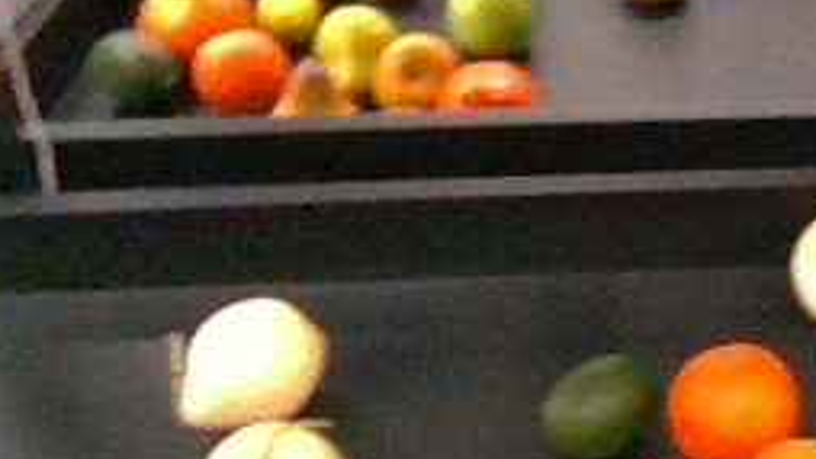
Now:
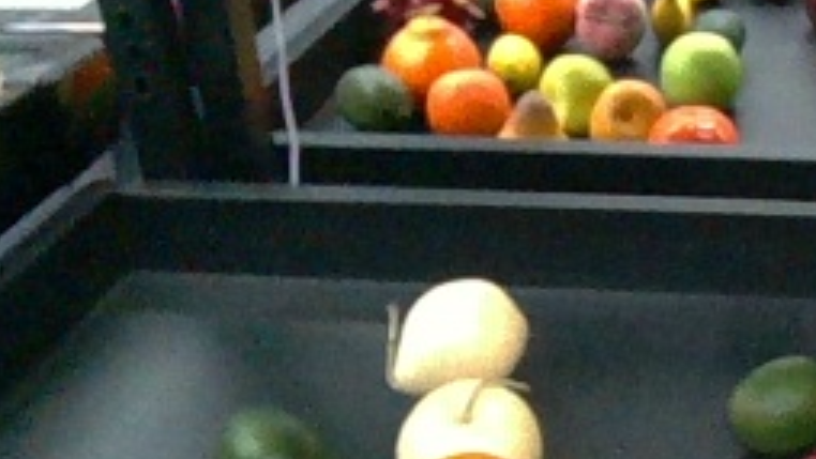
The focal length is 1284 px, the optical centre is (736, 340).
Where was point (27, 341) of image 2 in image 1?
out of view
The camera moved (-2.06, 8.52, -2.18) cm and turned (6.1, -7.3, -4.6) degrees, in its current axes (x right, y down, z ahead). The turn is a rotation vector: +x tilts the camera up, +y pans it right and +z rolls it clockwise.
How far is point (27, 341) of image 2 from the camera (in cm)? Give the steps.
In image 1: out of view, so can't triangulate
Estimated depth ~ 91.1 cm
